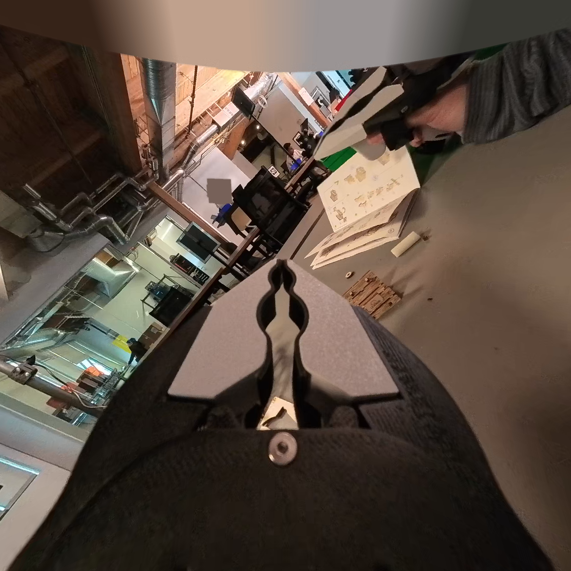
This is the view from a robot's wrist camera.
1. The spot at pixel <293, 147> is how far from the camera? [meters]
4.767 m
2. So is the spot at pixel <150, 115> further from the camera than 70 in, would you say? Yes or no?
Yes
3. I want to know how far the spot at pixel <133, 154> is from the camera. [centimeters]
400.9 cm
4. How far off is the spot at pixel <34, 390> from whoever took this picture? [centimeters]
442.8 cm
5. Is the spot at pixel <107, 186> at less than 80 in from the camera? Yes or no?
No
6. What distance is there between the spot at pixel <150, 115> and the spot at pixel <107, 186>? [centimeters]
179.6 cm
